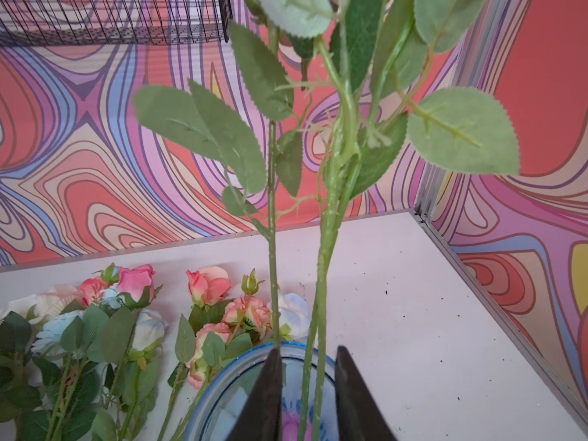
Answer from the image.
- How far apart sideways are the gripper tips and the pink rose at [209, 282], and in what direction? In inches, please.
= left by 6.0
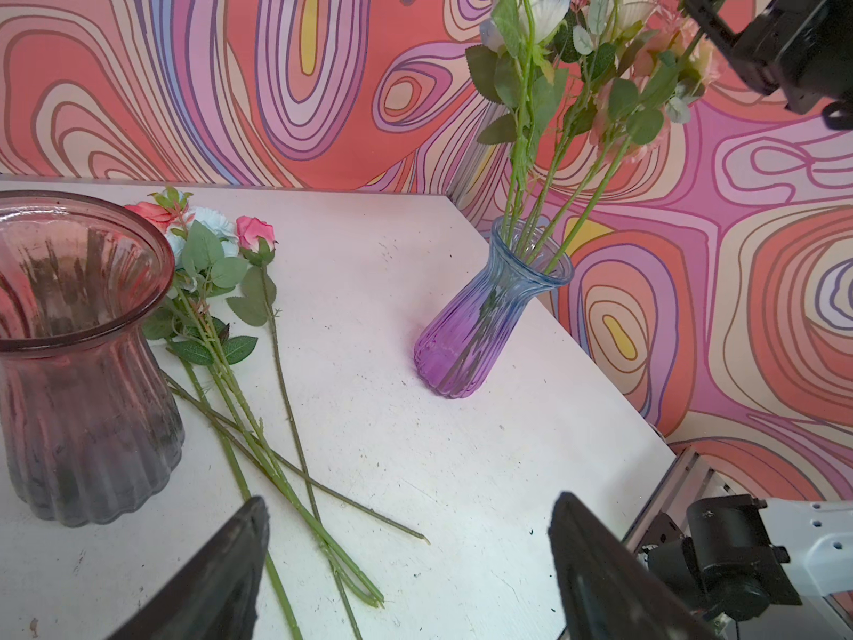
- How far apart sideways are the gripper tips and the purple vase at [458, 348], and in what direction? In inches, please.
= right by 2.6
